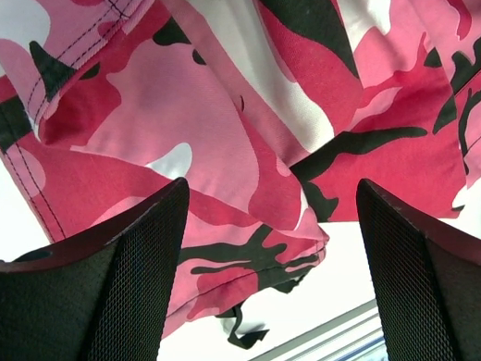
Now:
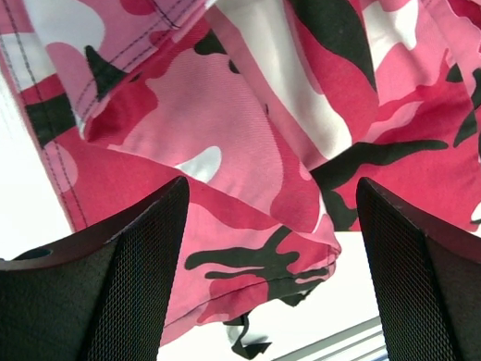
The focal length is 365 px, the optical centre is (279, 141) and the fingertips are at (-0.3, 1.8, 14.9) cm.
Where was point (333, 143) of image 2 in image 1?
[314, 134]
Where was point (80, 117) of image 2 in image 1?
[32, 118]
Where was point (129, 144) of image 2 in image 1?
[94, 145]
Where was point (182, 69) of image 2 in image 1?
[143, 62]
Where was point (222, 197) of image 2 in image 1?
[198, 196]
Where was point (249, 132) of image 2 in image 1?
[219, 128]
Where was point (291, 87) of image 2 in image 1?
[265, 76]
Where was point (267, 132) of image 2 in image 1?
[239, 127]
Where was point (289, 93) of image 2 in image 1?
[263, 83]
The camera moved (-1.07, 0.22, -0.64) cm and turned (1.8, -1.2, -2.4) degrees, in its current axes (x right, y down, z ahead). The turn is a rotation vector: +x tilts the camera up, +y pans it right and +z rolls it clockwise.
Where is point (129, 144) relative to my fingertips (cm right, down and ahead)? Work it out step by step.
Match in image 1: (94, 145)
Lens distortion: small
Without the rotation = (94, 145) rotated by (-1.8, 1.2, 2.4) degrees = (103, 149)
Shift in x = 103 - 129 = -26 px
Pixels from centre = 103 - 279 = -176 px
Depth = (focal length · move right - pixels from centre · move ahead) / shift = (365 · (-1.07) - (-176) · (-0.64)) / (-26) = (-390.55 - 112.64) / (-26) = -503.19 / (-26) = 19.4 cm
Right of the camera = (x - centre x) · depth / focal length = (129 - 279) · 19.4 / 365 = -8.0 cm
Down from the camera = (y - centre y) · depth / focal length = (144 - 141) · 19.4 / 365 = 0.2 cm
Offset = (right, down, depth) - fingertips = (-8.0, 0.2, 19.4) - (-0.3, 1.8, 14.9) = (-7.7, -1.6, 4.5) cm
If I closed now, would that point be between the fingertips? no
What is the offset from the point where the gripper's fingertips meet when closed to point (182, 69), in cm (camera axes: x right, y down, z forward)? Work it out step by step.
Match in image 1: (143, 62)
Lens distortion: small
Without the rotation = (143, 62) rotated by (-1.8, 1.2, 2.4) degrees = (156, 69)
Shift in x = 156 - 182 = -26 px
Pixels from centre = 156 - 279 = -123 px
Depth = (focal length · move right - pixels from centre · move ahead) / shift = (365 · (-1.07) - (-123) · (-0.64)) / (-26) = (-390.55 - 78.72) / (-26) = -469.27 / (-26) = 18.0 cm
Right of the camera = (x - centre x) · depth / focal length = (182 - 279) · 18.0 / 365 = -4.8 cm
Down from the camera = (y - centre y) · depth / focal length = (69 - 141) · 18.0 / 365 = -3.6 cm
Offset = (right, down, depth) - fingertips = (-4.8, -3.6, 18.0) - (-0.3, 1.8, 14.9) = (-4.5, -5.4, 3.1) cm
If I closed now, would that point be between the fingertips? no
